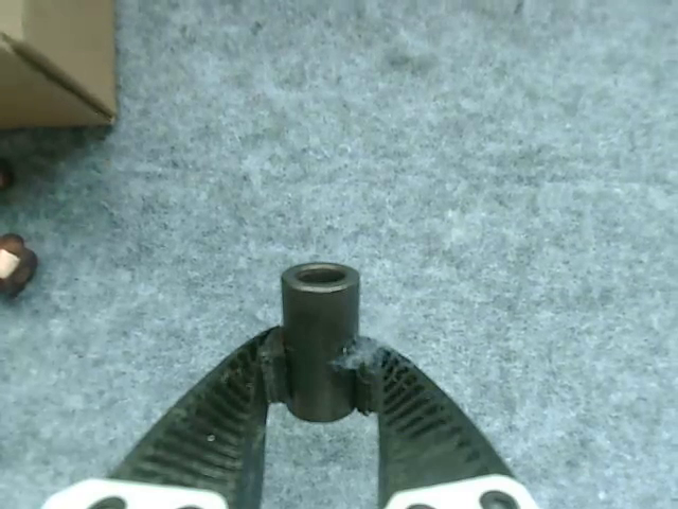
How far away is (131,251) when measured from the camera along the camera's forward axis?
15.9cm

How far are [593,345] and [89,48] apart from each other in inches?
7.16

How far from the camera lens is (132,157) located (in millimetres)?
161

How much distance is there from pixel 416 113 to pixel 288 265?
0.067 m

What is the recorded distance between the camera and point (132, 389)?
157 millimetres

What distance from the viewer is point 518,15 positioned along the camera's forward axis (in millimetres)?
164

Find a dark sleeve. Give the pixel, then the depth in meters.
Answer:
[320, 334], 0.108 meters

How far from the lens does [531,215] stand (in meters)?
0.160

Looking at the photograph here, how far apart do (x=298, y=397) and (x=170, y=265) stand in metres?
0.072

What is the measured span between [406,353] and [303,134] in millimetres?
81

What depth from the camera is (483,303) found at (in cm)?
15.8

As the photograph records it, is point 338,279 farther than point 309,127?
No

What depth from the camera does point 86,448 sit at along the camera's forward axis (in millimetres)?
156

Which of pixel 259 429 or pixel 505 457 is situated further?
pixel 505 457

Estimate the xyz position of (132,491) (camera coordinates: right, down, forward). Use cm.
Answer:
(-3.3, 3.6, 7.2)

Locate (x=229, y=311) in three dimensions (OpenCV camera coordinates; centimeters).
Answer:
(-4.0, 1.8, 15.8)

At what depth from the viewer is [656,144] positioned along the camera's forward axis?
162 mm
